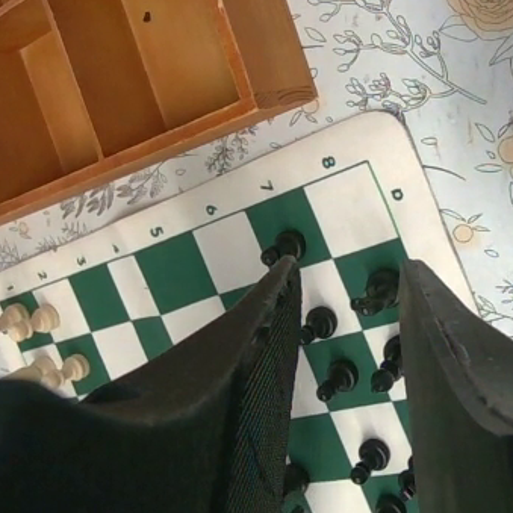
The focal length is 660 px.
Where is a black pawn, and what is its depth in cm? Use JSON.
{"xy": [373, 451], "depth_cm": 31.7}
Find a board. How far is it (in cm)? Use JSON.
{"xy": [146, 277], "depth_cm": 36.2}
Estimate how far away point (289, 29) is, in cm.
28.8
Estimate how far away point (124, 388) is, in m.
0.07
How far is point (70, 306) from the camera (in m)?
0.40
